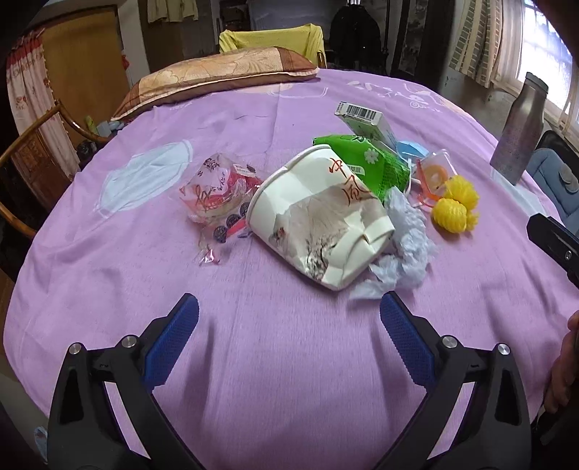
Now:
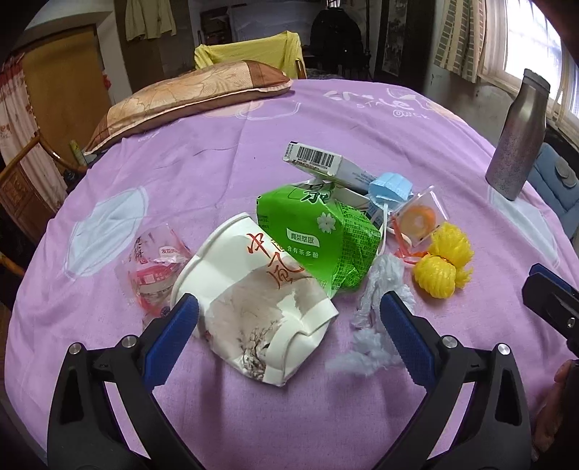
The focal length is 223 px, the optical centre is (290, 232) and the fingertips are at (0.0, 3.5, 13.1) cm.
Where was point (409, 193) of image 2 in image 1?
[427, 152]
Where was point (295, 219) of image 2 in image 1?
[346, 154]
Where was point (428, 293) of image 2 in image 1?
[445, 228]
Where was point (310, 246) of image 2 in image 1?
[357, 174]
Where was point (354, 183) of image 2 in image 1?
[386, 139]
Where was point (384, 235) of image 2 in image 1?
[410, 179]
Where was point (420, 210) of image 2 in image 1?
[435, 167]
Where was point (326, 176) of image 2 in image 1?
[369, 126]
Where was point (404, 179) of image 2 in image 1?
[421, 146]
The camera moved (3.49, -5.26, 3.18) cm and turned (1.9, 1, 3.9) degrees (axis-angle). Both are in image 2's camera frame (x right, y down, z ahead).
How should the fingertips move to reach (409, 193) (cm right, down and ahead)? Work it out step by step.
In image 1: (427, 152)
Lens distortion: too large to triangulate
Estimated depth ≈ 16.2 cm
Right of the camera ≈ 9.7 cm
Down from the camera ≈ -3.2 cm
From the fingertips = (right, down, depth) − fingertips = (9.7, -3.2, 16.2) − (0.0, 3.5, 13.1) = (9.7, -6.7, 3.1) cm
Between the fingers? no
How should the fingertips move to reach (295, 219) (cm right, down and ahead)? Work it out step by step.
In image 1: (346, 154)
Lens distortion: too large to triangulate
Estimated depth ≈ 14.1 cm
Right of the camera = (x − centre x) × depth ÷ focal length = (295 − 290) × 14.1 ÷ 223 = 0.3 cm
Down from the camera = (y − centre y) × depth ÷ focal length = (219 − 232) × 14.1 ÷ 223 = -0.8 cm
From the fingertips = (right, down, depth) − fingertips = (0.3, -0.8, 14.1) − (0.0, 3.5, 13.1) = (0.3, -4.3, 1.0) cm
Between the fingers? no
